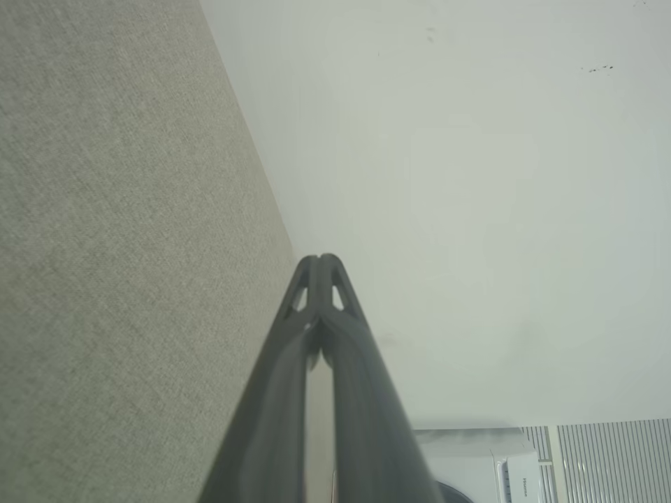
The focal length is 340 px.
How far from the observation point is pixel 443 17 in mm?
497

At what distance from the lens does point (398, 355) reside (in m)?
0.968

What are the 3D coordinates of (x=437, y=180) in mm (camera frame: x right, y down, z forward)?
(196, -139, 658)

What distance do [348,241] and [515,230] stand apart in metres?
0.355

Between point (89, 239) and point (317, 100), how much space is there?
0.489 metres

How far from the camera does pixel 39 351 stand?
13.8cm

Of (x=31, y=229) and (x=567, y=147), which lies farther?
(x=567, y=147)

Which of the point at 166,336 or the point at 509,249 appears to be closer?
the point at 166,336

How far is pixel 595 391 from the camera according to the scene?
1016mm

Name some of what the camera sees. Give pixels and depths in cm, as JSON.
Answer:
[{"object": "white appliance", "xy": [484, 468], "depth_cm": 107.3}]

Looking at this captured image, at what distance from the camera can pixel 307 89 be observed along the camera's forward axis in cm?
56.4

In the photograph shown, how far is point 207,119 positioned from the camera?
0.290 m

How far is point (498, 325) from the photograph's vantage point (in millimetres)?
888

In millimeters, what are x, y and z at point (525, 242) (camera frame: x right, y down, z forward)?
(414, -20, 742)

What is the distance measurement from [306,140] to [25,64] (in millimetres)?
496

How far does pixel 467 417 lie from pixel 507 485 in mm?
215

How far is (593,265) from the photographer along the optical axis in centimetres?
77.1

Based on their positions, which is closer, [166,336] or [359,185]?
[166,336]
